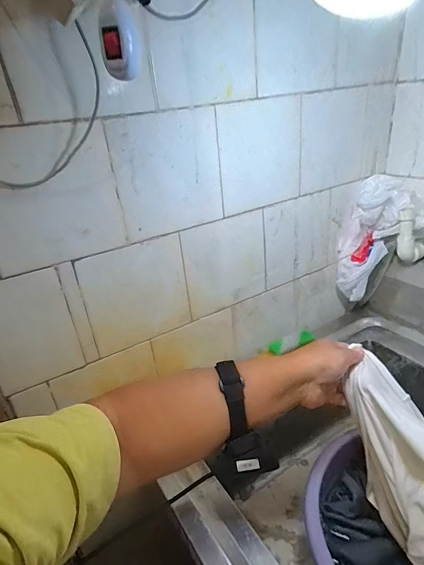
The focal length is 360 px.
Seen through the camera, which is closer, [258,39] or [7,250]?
[7,250]

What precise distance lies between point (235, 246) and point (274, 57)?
26.3 cm

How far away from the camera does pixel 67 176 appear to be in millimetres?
397

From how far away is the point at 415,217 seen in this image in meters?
0.64

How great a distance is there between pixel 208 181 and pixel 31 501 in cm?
41.3

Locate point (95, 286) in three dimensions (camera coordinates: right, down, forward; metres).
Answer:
(-0.155, 0.006, 0.474)

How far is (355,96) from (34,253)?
54.5 cm

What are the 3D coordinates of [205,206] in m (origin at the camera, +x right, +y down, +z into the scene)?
(-0.010, -0.108, 0.516)

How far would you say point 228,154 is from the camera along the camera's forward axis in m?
0.51

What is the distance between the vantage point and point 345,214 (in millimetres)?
667

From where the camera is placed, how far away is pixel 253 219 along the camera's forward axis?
566 millimetres

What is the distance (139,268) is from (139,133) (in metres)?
0.17

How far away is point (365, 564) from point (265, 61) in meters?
0.67

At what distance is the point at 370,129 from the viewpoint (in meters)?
0.64

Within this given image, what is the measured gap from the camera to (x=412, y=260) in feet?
2.13

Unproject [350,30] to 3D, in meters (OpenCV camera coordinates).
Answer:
(0.208, -0.378, 0.557)

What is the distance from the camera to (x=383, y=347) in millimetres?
668

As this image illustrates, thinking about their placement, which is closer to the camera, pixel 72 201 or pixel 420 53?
pixel 72 201

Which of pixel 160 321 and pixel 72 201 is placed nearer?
pixel 72 201

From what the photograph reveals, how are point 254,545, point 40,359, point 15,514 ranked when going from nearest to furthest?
point 15,514 < point 254,545 < point 40,359

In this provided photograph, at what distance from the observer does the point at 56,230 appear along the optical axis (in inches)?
16.57

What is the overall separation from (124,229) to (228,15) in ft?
0.95

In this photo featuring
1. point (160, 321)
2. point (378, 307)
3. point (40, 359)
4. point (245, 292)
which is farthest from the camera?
point (378, 307)
